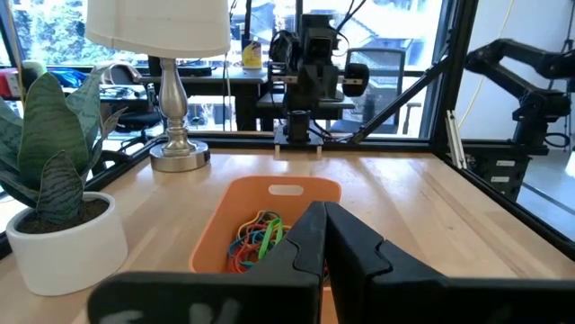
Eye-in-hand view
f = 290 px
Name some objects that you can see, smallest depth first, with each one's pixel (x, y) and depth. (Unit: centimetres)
- potted plant: [68, 238], 28.7 cm
- orange plastic bin: [289, 197], 40.2 cm
- table lamp: [168, 31], 48.9 cm
- black desk: [247, 86], 128.5 cm
- black office chair: [139, 117], 204.1 cm

